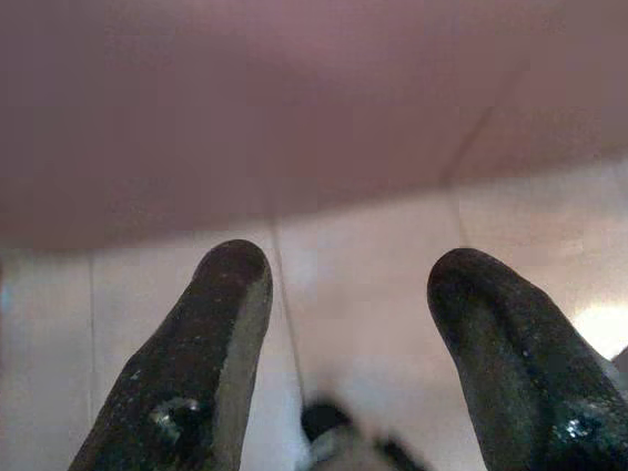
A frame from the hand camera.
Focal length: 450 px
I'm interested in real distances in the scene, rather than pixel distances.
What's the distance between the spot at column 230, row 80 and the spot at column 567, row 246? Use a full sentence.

distance from the spot at column 230, row 80 to the spot at column 567, row 246 is roughly 592 mm

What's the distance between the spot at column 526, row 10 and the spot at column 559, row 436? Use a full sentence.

distance from the spot at column 526, row 10 to the spot at column 559, row 436 is roughly 385 mm

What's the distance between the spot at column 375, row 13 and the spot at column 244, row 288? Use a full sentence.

distance from the spot at column 375, row 13 to the spot at column 244, row 288 is roughly 299 mm

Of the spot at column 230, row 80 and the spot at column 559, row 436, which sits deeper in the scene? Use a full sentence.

When the spot at column 230, row 80 and the spot at column 559, row 436 are compared by camera distance, the farther is the spot at column 230, row 80.

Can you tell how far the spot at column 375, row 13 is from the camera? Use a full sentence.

The z-distance from the camera to the spot at column 375, row 13 is 318 mm.

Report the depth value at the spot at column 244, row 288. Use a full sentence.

Seen from the camera, the spot at column 244, row 288 lies at a depth of 79 mm.

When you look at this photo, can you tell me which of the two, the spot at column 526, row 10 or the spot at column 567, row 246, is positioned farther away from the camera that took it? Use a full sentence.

In terms of distance to the camera, between the spot at column 526, row 10 and the spot at column 567, row 246 the larger belongs to the spot at column 567, row 246.

